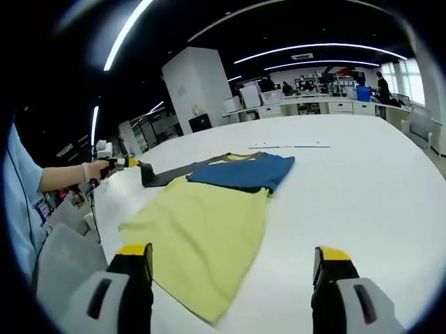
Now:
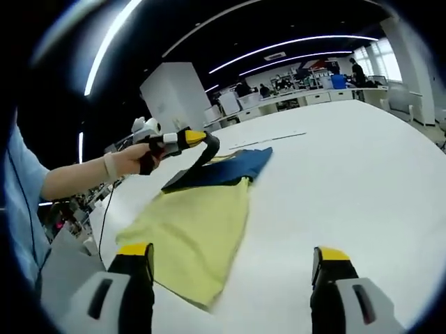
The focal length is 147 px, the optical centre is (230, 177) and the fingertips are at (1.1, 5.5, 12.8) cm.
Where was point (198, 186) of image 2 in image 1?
[212, 185]
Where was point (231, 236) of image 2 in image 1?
[245, 252]
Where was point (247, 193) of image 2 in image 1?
[265, 205]
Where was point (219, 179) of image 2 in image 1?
[236, 182]
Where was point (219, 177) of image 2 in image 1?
[237, 180]
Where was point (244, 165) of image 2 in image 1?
[264, 173]
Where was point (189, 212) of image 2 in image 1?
[200, 213]
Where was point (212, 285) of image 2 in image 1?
[218, 301]
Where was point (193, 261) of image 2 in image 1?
[200, 271]
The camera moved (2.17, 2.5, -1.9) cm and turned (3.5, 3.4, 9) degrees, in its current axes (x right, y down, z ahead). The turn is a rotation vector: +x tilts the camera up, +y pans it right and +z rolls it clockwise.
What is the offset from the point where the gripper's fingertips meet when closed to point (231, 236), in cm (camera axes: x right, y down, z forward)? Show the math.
Match in image 1: (245, 252)
Lens distortion: too large to triangulate
Depth: about 18.8 cm
Right of the camera: about 0.2 cm
Down from the camera: about 8.0 cm
Offset = (right, down, depth) - fingertips = (0.2, 8.0, 18.8) - (1.1, 5.5, 12.8) = (-0.9, 2.5, 6.0) cm
Between the fingers? no
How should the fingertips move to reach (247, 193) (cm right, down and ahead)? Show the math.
Match in image 1: (265, 205)
Lens distortion: small
Without the rotation = (265, 205) rotated by (-3.5, -3.4, -9) degrees = (261, 209)
Shift in y = 209 - 193 = 16 px
Pixels from centre = 209 - 177 = 32 px
Depth = (focal length * move down - pixels from centre * move ahead) / shift = (147 * 2.5 - 32 * (-1.9)) / 16 = (367.5 - (-60.8)) / 16 = 428.3 / 16 = 26.8 cm
Right of the camera = (x - centre x) * depth / focal length = (247 - 230) * 26.8 / 147 = 3.1 cm
Down from the camera = (y - centre y) * depth / focal length = (193 - 177) * 26.8 / 147 = 2.9 cm
Offset = (right, down, depth) - fingertips = (3.1, 2.9, 26.8) - (1.1, 5.5, 12.8) = (2.0, -2.6, 14.0) cm
Between the fingers? no
